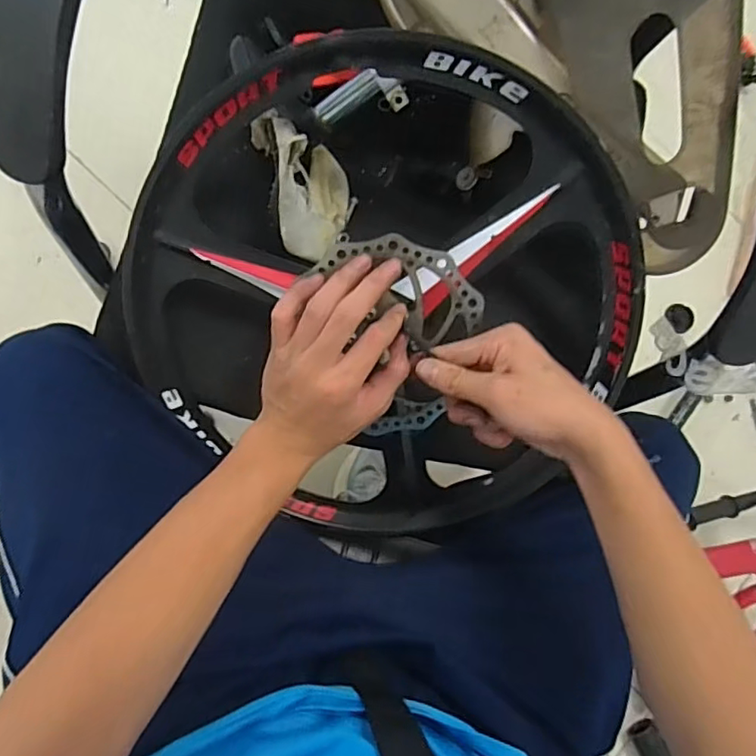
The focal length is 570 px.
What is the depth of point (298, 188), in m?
0.447
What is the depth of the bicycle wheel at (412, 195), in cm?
46.2
